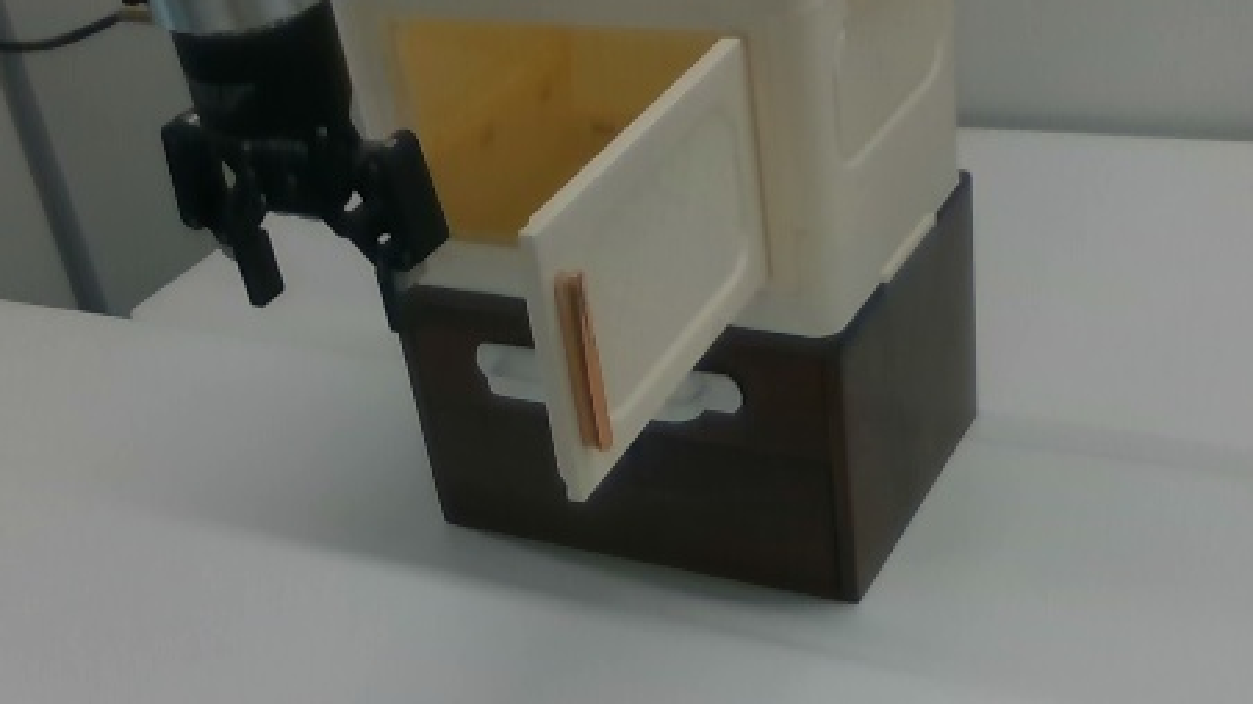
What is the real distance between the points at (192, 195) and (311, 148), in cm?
9.5
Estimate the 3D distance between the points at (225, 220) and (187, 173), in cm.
3.0
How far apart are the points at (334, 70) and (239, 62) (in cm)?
4.7
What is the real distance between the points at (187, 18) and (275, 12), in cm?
3.9
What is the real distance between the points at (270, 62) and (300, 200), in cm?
7.6
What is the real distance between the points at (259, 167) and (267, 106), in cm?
5.3
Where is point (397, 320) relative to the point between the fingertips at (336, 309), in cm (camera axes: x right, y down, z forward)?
3.7, 0.9, -3.4
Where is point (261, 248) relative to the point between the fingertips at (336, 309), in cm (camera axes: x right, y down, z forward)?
-4.0, -3.3, 0.5
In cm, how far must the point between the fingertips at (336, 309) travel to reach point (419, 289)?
5.9
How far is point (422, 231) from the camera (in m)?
0.824
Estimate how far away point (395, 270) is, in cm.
83.7
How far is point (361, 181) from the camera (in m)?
0.839
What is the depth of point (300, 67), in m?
0.777
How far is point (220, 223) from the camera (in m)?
0.879
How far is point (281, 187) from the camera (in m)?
0.834
